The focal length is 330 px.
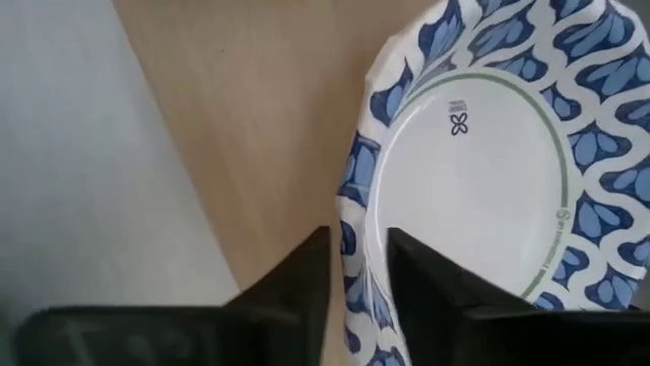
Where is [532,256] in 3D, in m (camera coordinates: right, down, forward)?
(0.118, 0.041, 0.187)

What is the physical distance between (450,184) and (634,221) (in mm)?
91

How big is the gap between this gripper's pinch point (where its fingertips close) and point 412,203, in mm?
70

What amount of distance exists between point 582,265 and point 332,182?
0.473 ft

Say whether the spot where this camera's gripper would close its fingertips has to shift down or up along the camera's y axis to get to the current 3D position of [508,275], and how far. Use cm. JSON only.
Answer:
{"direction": "down", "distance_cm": 3.2}

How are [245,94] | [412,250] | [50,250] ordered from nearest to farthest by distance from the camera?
[412,250]
[245,94]
[50,250]

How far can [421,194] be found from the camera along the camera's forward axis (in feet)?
0.562

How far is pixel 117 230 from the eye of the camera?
253mm

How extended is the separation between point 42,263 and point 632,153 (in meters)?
0.375

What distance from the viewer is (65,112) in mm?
233

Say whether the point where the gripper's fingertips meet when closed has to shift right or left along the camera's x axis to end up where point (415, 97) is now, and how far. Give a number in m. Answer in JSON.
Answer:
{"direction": "right", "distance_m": 0.032}

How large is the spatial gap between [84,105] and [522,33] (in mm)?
281

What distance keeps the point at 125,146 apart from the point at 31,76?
0.071 metres

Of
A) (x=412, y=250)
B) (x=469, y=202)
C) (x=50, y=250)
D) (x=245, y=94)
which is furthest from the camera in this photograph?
(x=50, y=250)

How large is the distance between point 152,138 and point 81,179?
2.26 inches

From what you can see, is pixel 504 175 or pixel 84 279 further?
pixel 84 279

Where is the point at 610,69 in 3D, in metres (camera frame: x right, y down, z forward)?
(0.135, -0.055, 0.155)

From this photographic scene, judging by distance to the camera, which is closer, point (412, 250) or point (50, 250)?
point (412, 250)

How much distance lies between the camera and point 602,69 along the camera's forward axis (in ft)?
0.513

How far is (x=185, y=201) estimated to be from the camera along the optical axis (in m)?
0.270

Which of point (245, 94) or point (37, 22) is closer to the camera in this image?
point (245, 94)

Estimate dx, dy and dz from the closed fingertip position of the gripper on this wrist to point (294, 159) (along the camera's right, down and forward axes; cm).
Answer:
(-2.6, -3.0, 4.5)

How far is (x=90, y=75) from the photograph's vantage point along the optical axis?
23.7 centimetres

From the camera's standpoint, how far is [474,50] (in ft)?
0.499

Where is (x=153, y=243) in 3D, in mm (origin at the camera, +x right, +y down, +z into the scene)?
(-140, 48, 264)

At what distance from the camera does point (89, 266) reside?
248 millimetres

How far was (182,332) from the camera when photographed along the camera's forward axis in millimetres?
35
